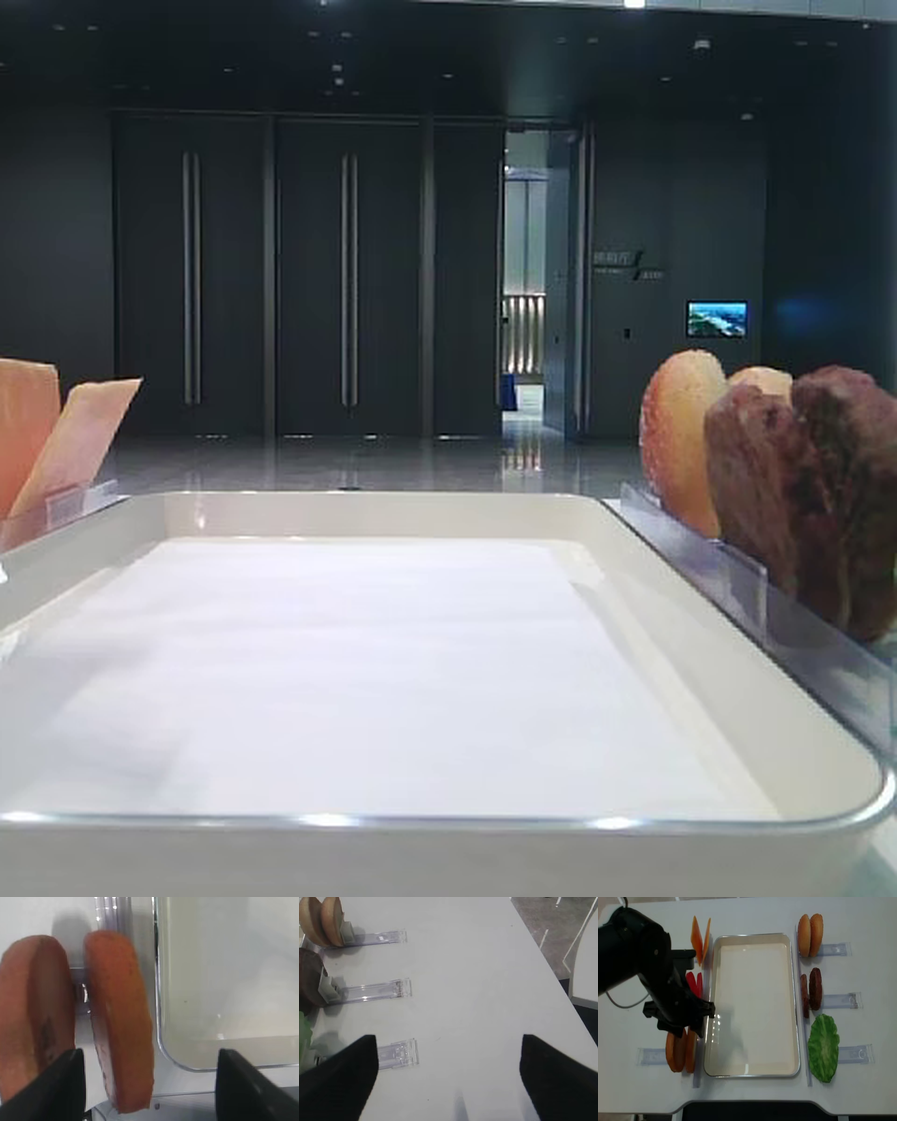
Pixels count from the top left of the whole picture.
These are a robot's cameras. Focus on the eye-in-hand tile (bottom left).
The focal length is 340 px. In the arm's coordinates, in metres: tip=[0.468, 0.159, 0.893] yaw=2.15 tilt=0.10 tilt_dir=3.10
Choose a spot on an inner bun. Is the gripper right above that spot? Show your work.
Inner bun: at (119, 1018)
Going straight down, the gripper lands at: (148, 1040)
Gap right in the picture ≈ -0.011 m
Gap up in the picture ≈ 0.010 m
Picture right, in the arm's axes = (cos(yaw), sin(yaw)) = (cos(2.15), sin(2.15)) = (-0.547, 0.837)
Picture up, in the arm's axes = (-sin(yaw), cos(yaw)) = (-0.837, -0.547)
Move = gap right * picture right + gap up * picture up = -0.011 * (-0.547, 0.837) + 0.010 * (-0.837, -0.547) = (-0.002, -0.015) m
Target = tip + move = (0.468, 0.159) + (-0.002, -0.015) = (0.466, 0.144) m
Length of the move = sqrt((-0.002)^2 + (-0.015)^2) = 0.015 m
Lined up (within 0.02 m)? 0.015 < 0.02, so yes
